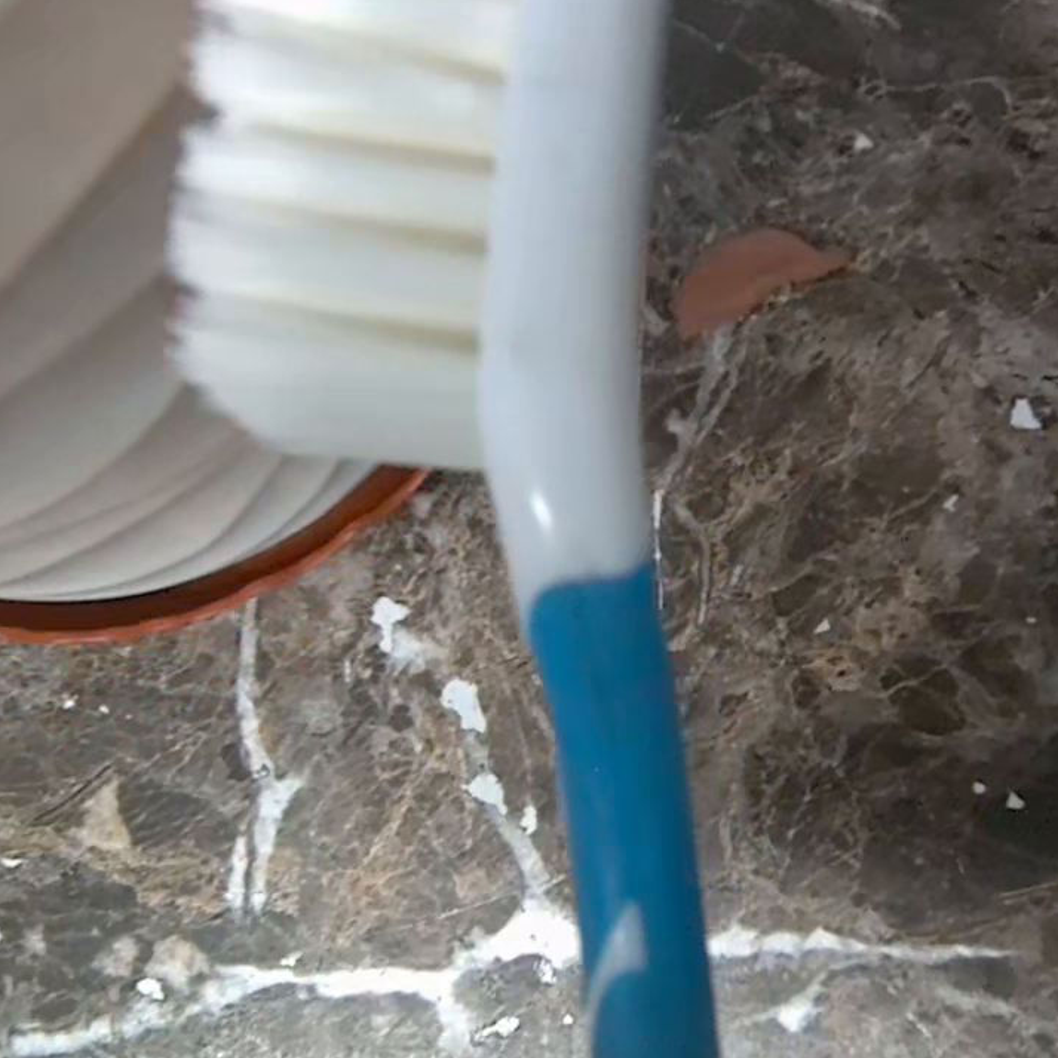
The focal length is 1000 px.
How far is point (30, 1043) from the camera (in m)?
0.229
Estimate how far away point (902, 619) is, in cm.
22.1
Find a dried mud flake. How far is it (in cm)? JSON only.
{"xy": [759, 269], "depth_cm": 22.6}
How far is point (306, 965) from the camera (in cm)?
22.6
